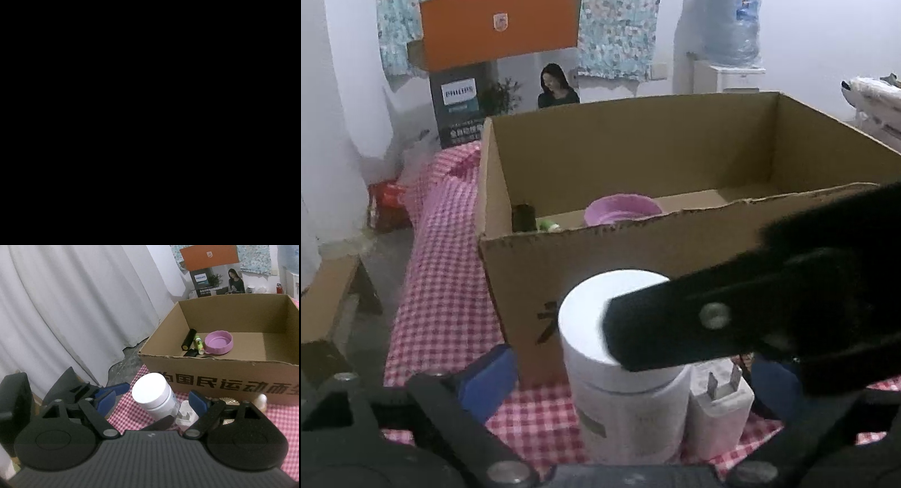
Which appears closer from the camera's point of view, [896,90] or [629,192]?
[629,192]

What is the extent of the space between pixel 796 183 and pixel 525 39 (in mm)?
960

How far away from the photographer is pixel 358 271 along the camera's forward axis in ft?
3.027

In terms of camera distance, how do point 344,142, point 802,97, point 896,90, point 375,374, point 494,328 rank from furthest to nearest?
point 802,97 > point 344,142 > point 375,374 > point 896,90 > point 494,328

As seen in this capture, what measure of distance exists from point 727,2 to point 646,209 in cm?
161.8

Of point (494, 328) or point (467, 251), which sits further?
point (467, 251)

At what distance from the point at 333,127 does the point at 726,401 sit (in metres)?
1.480

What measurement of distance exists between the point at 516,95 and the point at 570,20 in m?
0.272

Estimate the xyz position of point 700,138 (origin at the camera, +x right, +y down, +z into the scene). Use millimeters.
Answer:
(104, -113, 426)

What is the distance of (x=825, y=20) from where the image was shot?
1807mm

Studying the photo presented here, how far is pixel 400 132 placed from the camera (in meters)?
1.751

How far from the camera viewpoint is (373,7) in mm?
1405

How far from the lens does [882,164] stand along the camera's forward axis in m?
0.285

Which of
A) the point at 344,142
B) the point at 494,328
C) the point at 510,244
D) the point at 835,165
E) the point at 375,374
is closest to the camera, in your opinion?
the point at 510,244

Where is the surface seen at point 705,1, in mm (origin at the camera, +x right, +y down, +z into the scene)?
(465, -1139, 1677)

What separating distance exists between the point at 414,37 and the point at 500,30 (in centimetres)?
80.4

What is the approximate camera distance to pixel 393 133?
5.505ft

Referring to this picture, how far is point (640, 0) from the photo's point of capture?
1.671m

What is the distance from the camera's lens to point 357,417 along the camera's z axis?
0.074 meters

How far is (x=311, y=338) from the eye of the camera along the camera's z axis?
70.1 cm

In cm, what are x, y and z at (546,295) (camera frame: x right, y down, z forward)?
(-2.9, 2.7, 22.0)

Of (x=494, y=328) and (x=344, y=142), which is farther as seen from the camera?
(x=344, y=142)

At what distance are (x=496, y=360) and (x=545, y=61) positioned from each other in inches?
46.90
